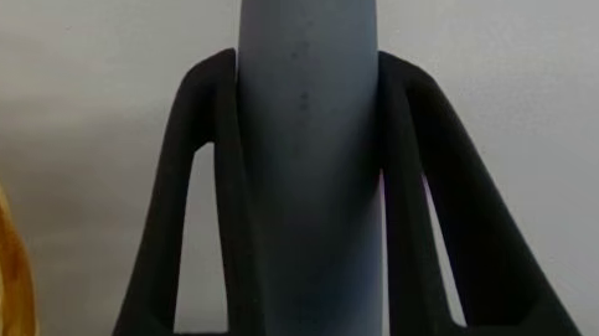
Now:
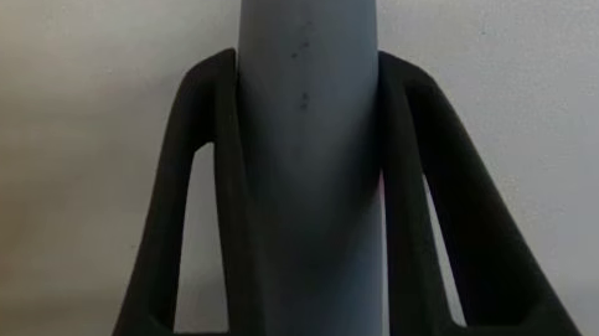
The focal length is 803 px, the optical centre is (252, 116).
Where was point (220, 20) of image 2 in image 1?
hidden
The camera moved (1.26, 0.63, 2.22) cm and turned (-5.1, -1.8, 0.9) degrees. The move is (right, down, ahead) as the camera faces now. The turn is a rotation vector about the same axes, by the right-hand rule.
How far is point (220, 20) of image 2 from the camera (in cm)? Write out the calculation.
Same point in image 1: hidden, so can't triangulate
Depth ≈ 14.3 cm
